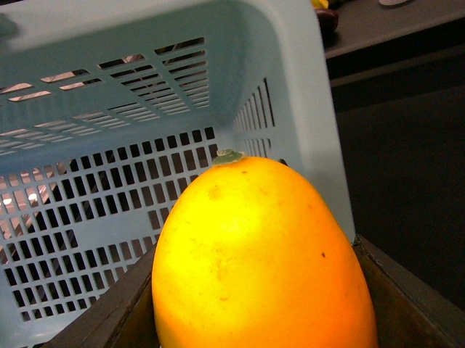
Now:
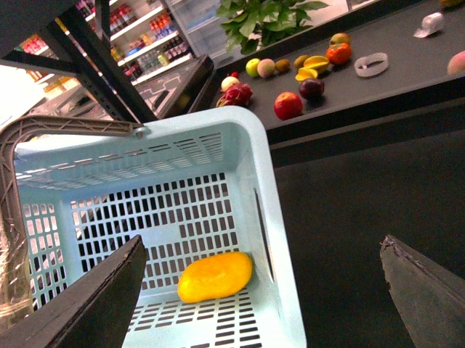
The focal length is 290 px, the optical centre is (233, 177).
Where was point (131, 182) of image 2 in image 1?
[64, 149]
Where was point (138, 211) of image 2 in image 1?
[82, 194]
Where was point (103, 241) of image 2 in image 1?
[35, 241]
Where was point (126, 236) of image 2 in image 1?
[70, 231]
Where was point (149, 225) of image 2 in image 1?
[101, 214]
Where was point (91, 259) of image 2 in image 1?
[19, 268]
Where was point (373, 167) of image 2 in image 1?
[413, 122]
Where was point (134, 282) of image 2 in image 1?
on the gripper
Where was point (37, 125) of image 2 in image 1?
out of view
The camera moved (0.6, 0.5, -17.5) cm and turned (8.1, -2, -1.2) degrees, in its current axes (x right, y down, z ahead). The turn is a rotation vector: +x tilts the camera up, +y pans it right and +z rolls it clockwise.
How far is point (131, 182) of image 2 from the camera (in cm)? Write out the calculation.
Match in image 1: (64, 149)
Lens distortion: small
Without the rotation = (64, 149) rotated by (-8.1, 2, 1.2) degrees = (78, 187)
Parallax in x = 78 - 131 = -53 px
Pixels from centre = 78 - 233 = -155 px
Depth = (focal length × move right - pixels from centre × move ahead) / parallax = (290 × 0.6 - (-155) × (-17.5)) / (-53) = (174 - 2712.5) / (-53) = -2538.5 / (-53) = 47.9 cm
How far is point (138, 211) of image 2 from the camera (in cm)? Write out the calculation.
Match in image 1: (82, 194)
Lens distortion: small
Without the rotation = (82, 194) rotated by (-8.1, 2, 1.2) degrees = (91, 232)
Parallax in x = 91 - 138 = -47 px
Pixels from centre = 91 - 233 = -142 px
Depth = (focal length × move right - pixels from centre × move ahead) / parallax = (290 × 0.6 - (-142) × (-17.5)) / (-47) = (174 - 2485) / (-47) = -2311 / (-47) = 49.2 cm
